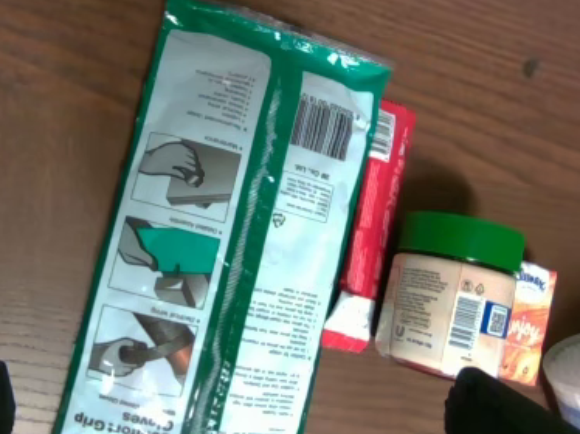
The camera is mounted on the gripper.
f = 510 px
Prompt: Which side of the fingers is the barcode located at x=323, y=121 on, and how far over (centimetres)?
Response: 5.0 centimetres to the right

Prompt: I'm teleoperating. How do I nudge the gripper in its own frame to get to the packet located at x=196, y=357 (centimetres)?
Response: 2.1 centimetres to the left, 11.1 centimetres down, 13.5 centimetres forward

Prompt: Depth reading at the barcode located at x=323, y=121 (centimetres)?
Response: 29.0 centimetres

